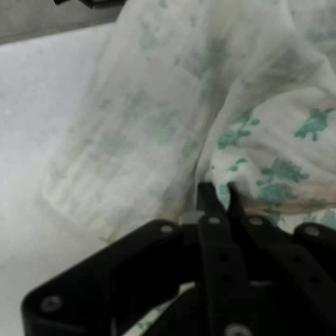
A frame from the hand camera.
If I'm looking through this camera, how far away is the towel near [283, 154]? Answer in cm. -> about 14.5 centimeters
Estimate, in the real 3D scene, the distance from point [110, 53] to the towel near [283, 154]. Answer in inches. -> about 3.4 inches
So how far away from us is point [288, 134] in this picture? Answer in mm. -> about 143 millimeters
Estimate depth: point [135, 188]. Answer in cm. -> about 16.7 centimeters
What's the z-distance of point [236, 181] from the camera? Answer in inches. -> about 6.0 inches
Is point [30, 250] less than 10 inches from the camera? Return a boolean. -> true
